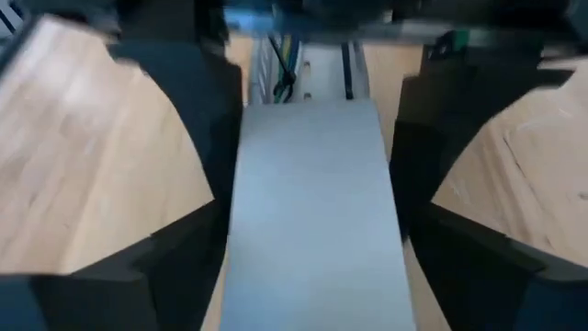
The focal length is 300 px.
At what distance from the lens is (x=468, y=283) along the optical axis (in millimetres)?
75

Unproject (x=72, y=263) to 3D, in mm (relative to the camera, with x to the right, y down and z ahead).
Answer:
(-103, 45, 137)

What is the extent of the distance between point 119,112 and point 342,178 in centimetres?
15.7

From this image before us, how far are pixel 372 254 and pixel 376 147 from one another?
1.33 inches

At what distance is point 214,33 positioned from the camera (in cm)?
9.2

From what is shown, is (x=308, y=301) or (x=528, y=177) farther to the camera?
(x=528, y=177)

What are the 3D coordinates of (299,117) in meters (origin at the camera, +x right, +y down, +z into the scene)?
(0.002, -0.017, 0.102)

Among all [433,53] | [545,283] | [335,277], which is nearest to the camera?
[545,283]

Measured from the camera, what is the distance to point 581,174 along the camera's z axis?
0.142 meters

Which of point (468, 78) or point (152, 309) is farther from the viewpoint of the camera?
point (468, 78)

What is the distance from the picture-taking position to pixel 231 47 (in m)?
0.206

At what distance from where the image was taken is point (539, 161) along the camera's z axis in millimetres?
147

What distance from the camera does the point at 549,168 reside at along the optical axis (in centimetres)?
14.5

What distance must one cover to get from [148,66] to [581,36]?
11.6 centimetres

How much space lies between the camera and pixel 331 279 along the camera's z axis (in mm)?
78

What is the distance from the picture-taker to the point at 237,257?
8.1 cm
